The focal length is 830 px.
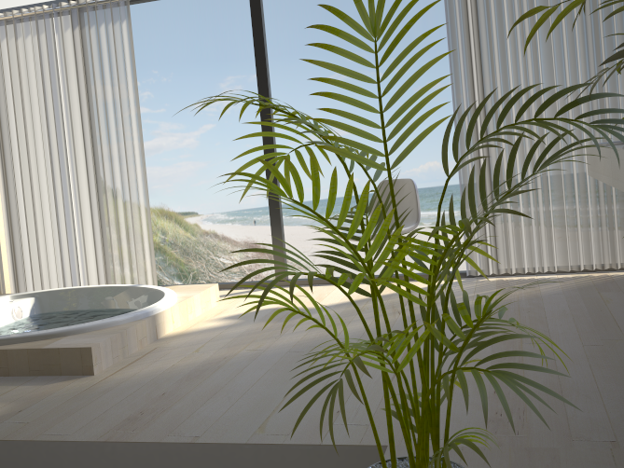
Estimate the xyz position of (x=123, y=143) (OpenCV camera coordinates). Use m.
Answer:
(-1.31, -0.63, 5.66)

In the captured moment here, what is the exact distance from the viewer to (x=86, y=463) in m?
2.69

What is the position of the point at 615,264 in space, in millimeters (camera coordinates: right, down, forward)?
(1771, 174, 5005)

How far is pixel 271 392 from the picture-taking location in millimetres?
3084

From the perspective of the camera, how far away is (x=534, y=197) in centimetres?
508

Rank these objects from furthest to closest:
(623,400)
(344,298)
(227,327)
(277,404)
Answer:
1. (344,298)
2. (227,327)
3. (277,404)
4. (623,400)

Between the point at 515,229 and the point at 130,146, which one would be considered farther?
the point at 130,146

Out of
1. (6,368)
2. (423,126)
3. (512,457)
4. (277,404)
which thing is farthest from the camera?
(423,126)

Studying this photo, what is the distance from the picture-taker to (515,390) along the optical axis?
1472mm

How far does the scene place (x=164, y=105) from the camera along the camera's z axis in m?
15.1

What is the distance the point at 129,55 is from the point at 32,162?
3.52 feet

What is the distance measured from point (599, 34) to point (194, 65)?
11.2 meters

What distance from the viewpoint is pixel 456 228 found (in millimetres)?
1366

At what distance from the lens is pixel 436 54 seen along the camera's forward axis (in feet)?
50.0

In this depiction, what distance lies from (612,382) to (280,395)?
114 cm

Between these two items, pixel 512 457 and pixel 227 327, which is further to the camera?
pixel 227 327

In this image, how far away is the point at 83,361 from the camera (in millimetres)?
3560

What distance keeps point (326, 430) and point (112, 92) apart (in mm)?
3720

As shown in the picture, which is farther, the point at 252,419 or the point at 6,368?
the point at 6,368

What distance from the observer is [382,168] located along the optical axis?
1.57 meters

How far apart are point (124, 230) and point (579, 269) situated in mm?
2990

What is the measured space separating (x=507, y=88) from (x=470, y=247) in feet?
11.0

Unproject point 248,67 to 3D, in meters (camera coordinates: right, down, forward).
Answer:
(-1.20, -3.15, 15.45)
